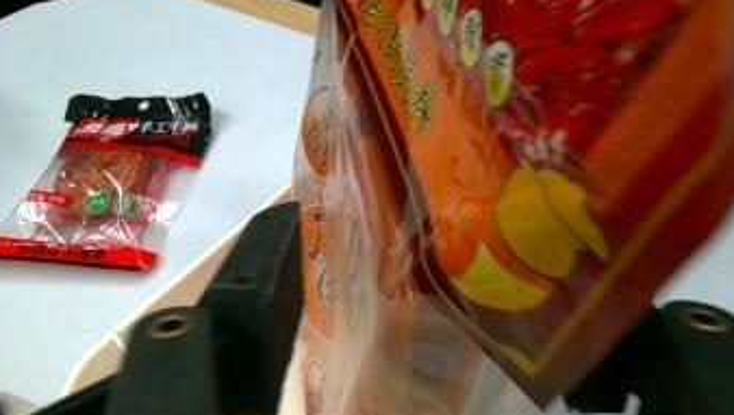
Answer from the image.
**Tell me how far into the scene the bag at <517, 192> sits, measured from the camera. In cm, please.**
around 5.8 cm

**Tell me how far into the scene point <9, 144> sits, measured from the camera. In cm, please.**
around 37.2 cm

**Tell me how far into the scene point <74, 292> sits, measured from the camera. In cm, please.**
around 27.3 cm

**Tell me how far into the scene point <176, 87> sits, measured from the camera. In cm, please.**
around 40.8 cm

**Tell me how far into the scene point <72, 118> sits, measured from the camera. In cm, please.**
around 36.5 cm

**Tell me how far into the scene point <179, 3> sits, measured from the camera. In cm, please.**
around 52.1 cm

